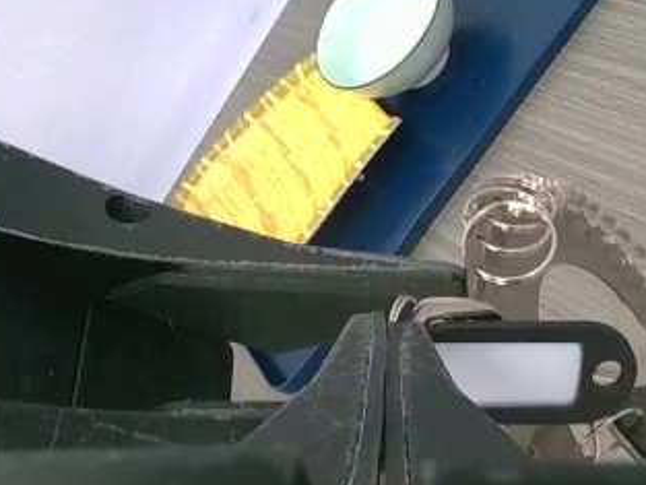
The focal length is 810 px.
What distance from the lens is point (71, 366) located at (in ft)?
0.616

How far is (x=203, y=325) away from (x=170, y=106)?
630 mm

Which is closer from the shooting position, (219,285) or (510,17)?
(219,285)

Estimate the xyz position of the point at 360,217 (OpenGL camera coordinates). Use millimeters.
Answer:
(28, 18, -579)

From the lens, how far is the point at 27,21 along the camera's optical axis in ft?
2.306

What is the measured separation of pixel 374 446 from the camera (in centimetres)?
8.7

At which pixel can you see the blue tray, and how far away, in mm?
(537, 5), 539 mm

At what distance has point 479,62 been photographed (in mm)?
556

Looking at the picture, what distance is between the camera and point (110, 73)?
0.755 metres

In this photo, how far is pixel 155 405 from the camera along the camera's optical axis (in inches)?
7.97

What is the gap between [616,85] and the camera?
474 millimetres

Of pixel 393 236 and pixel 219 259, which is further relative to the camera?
pixel 393 236

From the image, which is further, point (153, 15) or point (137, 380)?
point (153, 15)

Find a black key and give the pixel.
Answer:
(527,364)

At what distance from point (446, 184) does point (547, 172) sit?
0.228ft

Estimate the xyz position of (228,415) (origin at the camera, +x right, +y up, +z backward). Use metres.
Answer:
(-0.019, -0.035, -0.164)

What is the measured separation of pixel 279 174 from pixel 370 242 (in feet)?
0.386

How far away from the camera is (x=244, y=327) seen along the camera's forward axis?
0.647 feet

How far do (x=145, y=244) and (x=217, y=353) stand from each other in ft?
0.173
